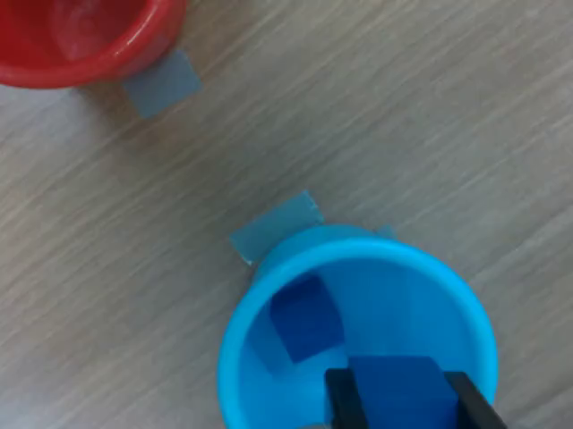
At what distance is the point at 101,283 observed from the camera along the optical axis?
10.30 inches

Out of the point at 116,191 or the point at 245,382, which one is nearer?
the point at 245,382

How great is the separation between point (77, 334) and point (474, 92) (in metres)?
0.22

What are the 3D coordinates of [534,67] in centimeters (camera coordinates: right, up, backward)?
(11.5, 6.9, -25.4)

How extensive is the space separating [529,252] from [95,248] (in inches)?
8.21

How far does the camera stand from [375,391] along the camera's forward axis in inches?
5.71

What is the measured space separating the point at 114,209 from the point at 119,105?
0.05 metres

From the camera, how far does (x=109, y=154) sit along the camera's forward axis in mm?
252

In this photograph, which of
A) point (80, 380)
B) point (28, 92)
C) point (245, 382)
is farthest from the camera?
point (80, 380)

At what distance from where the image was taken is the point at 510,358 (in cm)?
27.8

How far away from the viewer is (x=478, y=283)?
0.888 feet

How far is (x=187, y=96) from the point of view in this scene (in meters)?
0.25

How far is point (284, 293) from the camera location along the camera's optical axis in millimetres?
246

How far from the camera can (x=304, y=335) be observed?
0.24m

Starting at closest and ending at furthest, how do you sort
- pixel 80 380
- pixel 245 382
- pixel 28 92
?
pixel 245 382, pixel 28 92, pixel 80 380

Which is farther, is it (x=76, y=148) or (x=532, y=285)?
(x=532, y=285)

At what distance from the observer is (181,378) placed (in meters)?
0.27

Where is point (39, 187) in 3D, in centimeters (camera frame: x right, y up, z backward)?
(-11.2, 1.3, -25.3)

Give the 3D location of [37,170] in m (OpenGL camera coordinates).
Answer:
(-0.113, 0.021, -0.251)

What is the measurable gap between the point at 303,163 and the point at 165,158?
0.06 m

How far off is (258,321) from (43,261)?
0.10m

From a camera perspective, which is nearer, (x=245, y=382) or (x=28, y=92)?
(x=245, y=382)

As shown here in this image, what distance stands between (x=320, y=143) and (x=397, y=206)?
1.90 inches
